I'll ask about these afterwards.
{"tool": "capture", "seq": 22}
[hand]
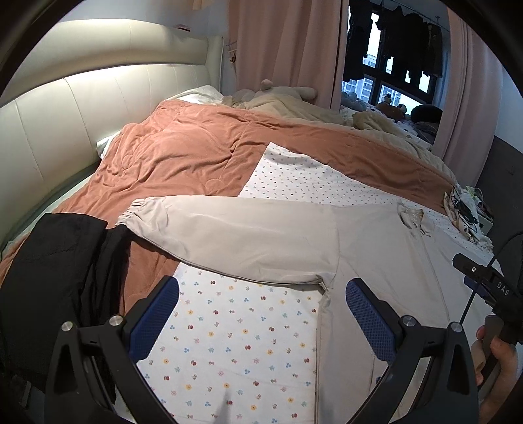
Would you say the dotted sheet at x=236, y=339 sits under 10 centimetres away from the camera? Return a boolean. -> False
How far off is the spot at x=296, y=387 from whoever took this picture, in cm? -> Around 19.5 centimetres
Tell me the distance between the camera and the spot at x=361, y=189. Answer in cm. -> Around 64.2 centimetres
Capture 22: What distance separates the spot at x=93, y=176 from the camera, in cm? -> Around 50.1 centimetres
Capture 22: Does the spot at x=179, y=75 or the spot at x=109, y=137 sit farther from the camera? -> The spot at x=179, y=75
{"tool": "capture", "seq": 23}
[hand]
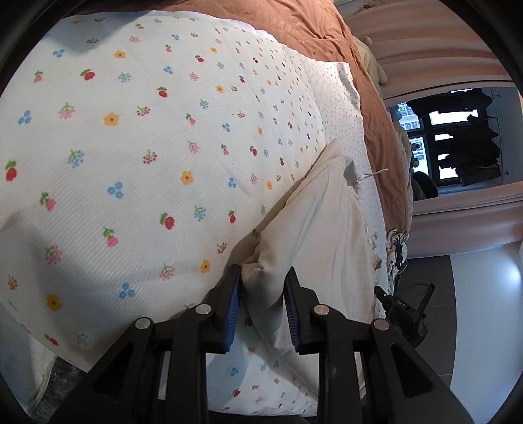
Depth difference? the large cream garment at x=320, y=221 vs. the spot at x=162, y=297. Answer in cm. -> Around 12.7 centimetres
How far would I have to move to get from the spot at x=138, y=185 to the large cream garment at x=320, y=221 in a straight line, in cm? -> Around 17.8 centimetres
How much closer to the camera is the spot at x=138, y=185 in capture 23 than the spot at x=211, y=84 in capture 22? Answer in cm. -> 115.5 centimetres
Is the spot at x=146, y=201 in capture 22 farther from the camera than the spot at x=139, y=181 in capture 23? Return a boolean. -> True
